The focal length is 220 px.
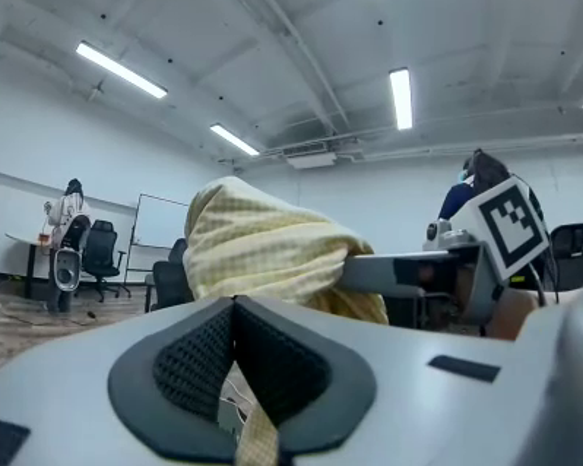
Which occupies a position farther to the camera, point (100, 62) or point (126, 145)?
point (126, 145)

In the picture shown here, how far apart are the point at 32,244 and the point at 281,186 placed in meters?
4.406

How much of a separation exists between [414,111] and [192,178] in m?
4.335

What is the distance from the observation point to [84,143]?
2.106 metres

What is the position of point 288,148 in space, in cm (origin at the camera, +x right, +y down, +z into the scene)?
(-1.3, -155.1, 390.4)

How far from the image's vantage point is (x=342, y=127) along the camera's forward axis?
383.3 cm

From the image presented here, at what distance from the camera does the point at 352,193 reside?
4.185 metres

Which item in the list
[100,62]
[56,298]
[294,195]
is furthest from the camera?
[294,195]

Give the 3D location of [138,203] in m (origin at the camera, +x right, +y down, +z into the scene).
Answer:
(-2.553, -0.429, 3.092)

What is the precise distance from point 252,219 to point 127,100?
3.813 metres

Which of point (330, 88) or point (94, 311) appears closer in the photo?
point (94, 311)

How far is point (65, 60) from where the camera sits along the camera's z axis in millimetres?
1288

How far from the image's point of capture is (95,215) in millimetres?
2495

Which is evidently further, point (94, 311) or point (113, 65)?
point (94, 311)

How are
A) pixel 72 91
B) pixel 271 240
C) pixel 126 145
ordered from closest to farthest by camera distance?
pixel 271 240
pixel 72 91
pixel 126 145

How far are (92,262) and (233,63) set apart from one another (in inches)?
132.60

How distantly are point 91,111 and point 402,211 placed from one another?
5.376 m

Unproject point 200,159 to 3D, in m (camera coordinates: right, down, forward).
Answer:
(-1.896, -1.548, 4.224)

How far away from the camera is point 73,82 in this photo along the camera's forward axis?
59.98 inches

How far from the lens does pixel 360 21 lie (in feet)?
5.740

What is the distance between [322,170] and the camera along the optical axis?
4462 millimetres

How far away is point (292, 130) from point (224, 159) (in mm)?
1678

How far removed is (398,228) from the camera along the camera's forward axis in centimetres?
386.0
